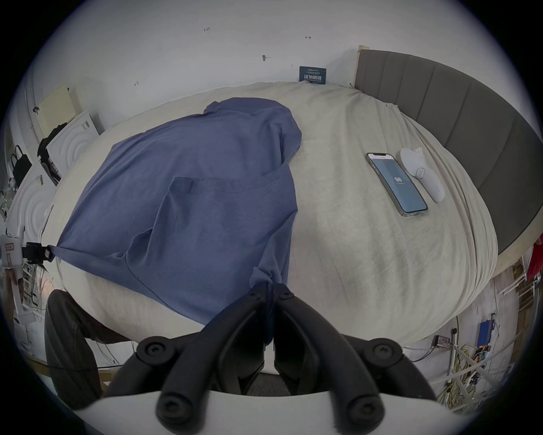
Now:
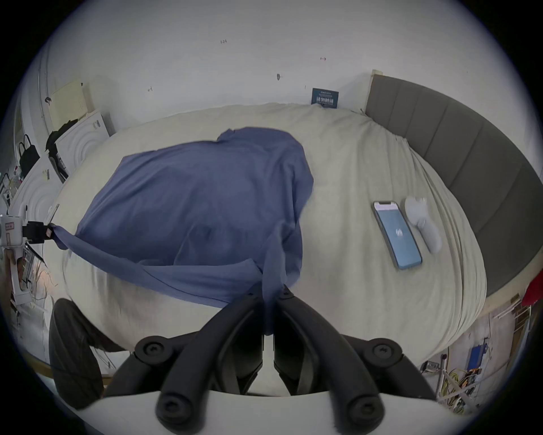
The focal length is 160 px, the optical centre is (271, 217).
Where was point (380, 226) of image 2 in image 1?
[376, 172]
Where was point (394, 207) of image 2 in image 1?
[390, 158]
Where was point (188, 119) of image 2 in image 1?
[176, 104]
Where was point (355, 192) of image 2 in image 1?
[346, 144]
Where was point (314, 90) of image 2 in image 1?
[301, 68]
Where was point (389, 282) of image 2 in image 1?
[395, 226]
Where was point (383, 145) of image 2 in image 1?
[373, 109]
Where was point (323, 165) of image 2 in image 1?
[312, 123]
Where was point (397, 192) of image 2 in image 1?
[391, 146]
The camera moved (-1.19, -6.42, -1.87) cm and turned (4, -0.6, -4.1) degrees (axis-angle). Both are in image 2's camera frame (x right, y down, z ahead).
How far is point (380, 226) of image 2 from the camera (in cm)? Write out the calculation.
Same point in image 1: (376, 172)
Lens distortion: too large to triangulate
Estimated depth ≈ 25.5 cm
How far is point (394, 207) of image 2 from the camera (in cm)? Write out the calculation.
Same point in image 1: (390, 158)
Lens distortion: too large to triangulate
Estimated depth ≈ 27.9 cm
